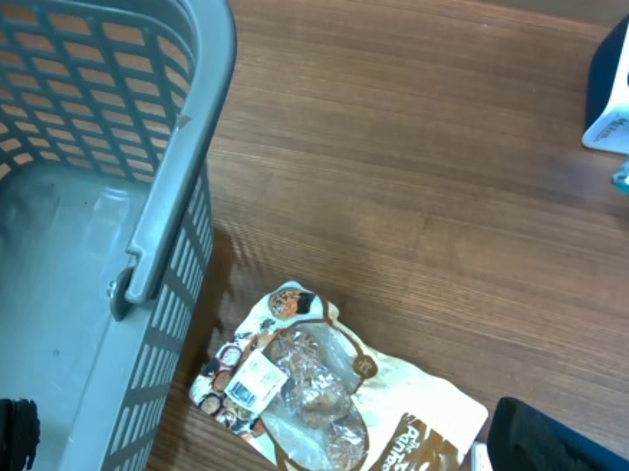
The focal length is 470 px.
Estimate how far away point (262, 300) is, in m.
0.441
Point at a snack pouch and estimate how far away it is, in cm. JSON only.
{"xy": [364, 425], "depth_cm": 40.1}
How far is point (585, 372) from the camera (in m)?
0.426
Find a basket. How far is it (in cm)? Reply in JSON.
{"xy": [6, 119], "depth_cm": 41.4}
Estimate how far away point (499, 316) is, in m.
0.445
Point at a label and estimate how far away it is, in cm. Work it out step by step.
Pixel: (259, 379)
Opposite edges: (239, 403), (272, 363)
Apparent size = √((272 - 239)² + (403 - 363)²) = 52 px
True size ≈ 4.7 cm
Distance = focal length × true size / apparent size = 470 × 4.7 / 52 = 42.5 cm
